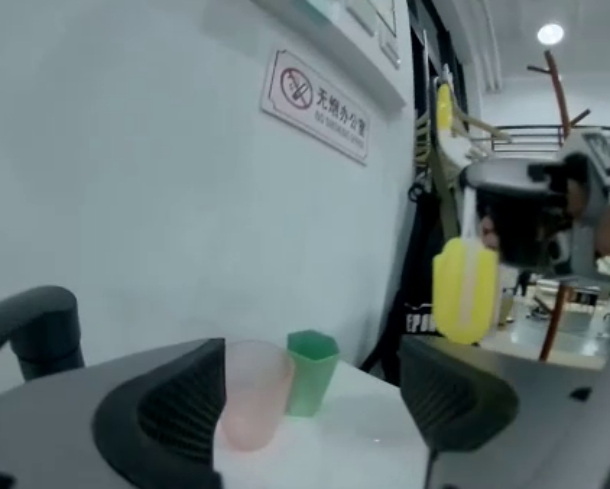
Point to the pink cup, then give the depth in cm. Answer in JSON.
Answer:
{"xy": [252, 392], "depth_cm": 17.3}

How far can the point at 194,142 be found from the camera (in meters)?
0.20

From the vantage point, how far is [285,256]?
306mm

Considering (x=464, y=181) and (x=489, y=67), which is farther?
(x=489, y=67)

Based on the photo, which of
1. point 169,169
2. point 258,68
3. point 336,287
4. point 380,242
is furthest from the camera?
point 380,242

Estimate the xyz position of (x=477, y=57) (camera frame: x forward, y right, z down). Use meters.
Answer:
(2.675, 3.427, -3.668)

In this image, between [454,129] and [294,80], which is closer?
[454,129]

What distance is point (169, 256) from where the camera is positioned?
202mm

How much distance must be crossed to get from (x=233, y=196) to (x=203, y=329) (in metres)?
0.16

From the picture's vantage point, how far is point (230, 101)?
0.715 feet

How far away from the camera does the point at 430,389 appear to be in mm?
63

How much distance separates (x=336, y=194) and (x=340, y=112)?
0.15m

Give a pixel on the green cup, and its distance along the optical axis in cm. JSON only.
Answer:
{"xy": [310, 371], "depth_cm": 22.2}

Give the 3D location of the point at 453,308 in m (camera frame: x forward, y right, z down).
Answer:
(0.159, 0.124, 0.056)

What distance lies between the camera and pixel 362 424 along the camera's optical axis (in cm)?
22.3

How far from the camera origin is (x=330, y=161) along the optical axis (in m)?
0.35

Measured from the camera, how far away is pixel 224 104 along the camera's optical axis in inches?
8.44

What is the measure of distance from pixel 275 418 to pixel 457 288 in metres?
0.21

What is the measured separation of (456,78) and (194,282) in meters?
4.34
